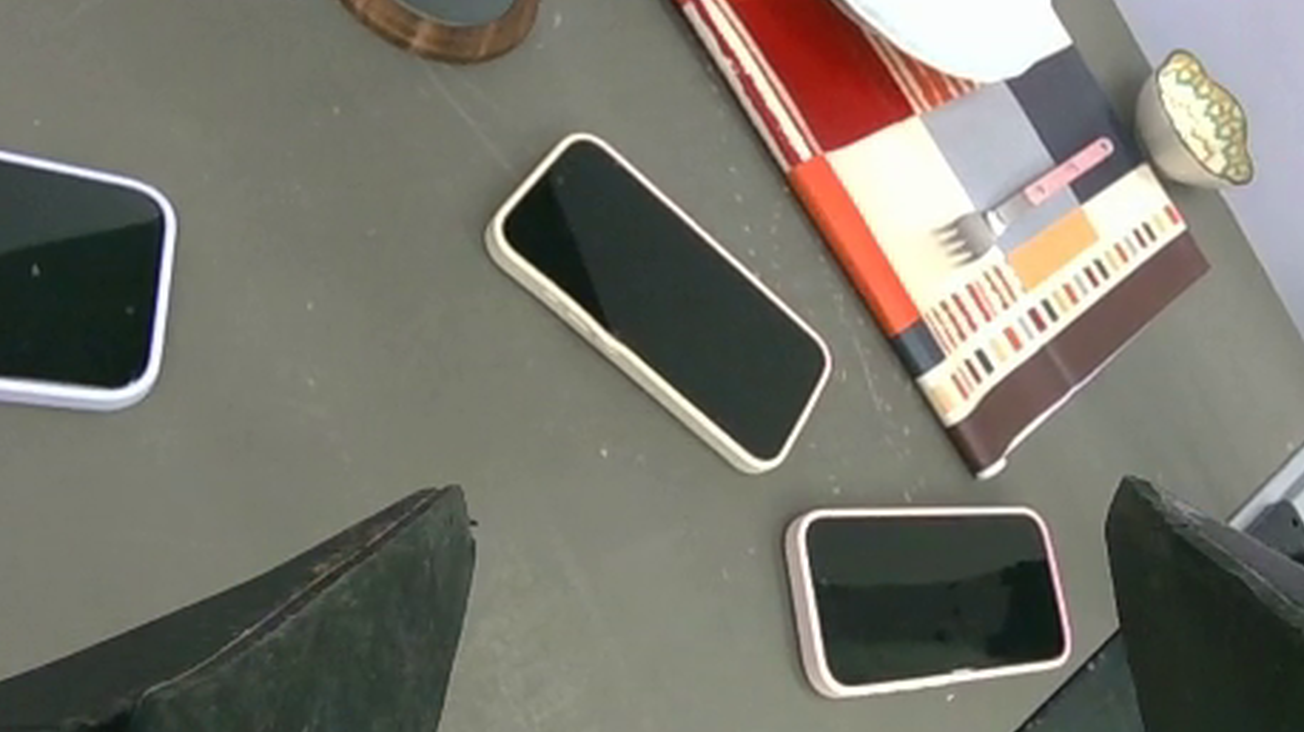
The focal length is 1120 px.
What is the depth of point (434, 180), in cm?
42.5
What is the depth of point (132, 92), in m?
0.369
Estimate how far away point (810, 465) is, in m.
0.483
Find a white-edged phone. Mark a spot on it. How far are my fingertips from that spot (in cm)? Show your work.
Where the fingertips would meet: pixel (784, 513), depth ≈ 14.9 cm
White-edged phone: pixel (912, 596), depth ≈ 47.9 cm
Ahead = object depth - fingertip depth = 47.9 - 14.9 = 33.0 cm
Right of the fingertips ≈ 5.7 cm
Down from the fingertips ≈ 7.9 cm
Distance = √(ahead² + right² + down²) = √(33.0² + 5.7² + 7.9²) = 34.4 cm
